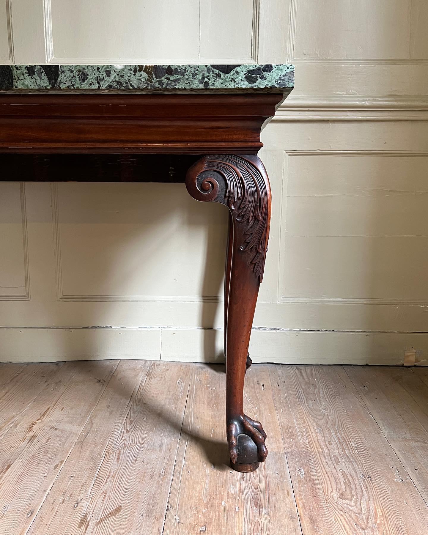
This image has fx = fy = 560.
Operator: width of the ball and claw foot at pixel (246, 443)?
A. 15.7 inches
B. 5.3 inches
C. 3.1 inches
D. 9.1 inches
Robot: C
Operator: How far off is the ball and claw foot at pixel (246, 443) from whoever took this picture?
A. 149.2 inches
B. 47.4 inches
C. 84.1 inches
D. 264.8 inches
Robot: B
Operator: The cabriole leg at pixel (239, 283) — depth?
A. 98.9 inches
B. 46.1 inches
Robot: B
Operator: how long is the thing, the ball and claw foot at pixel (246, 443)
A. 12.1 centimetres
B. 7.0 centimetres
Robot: A
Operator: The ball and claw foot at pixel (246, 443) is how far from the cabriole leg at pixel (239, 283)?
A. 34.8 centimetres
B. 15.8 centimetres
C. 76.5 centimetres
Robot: A
